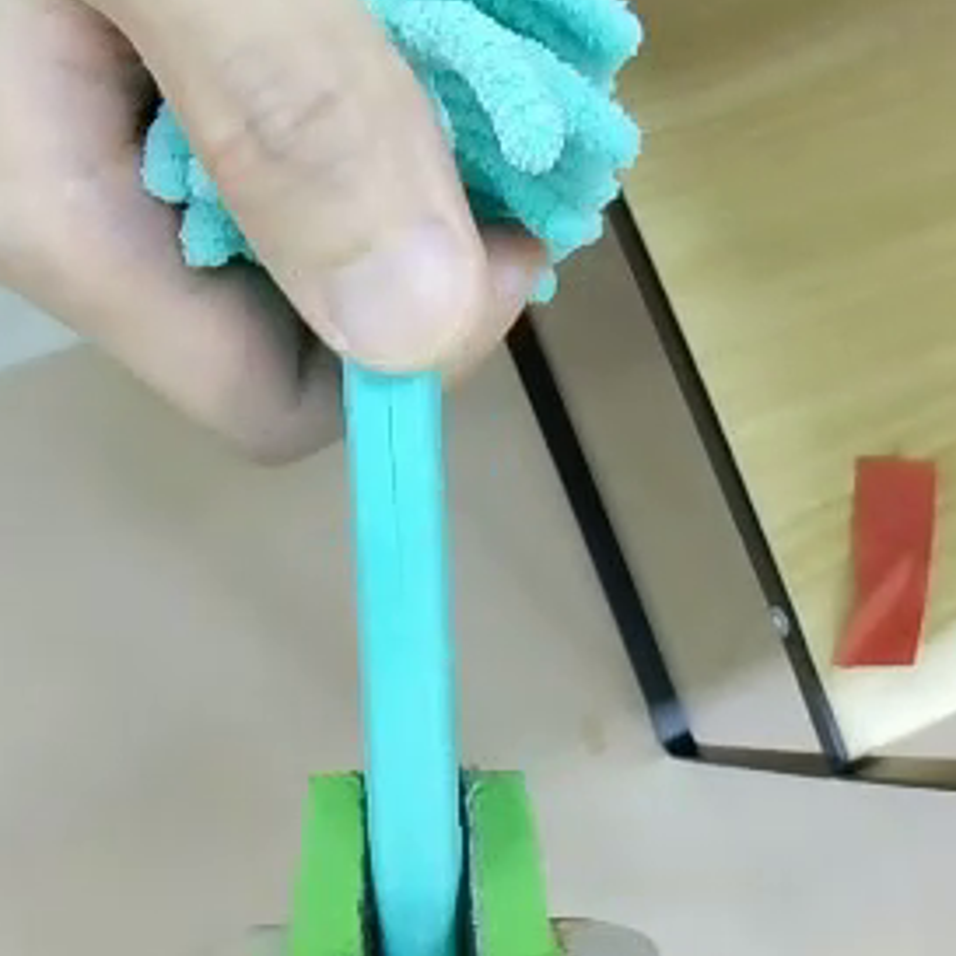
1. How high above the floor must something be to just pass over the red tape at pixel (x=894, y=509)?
16.3 cm.
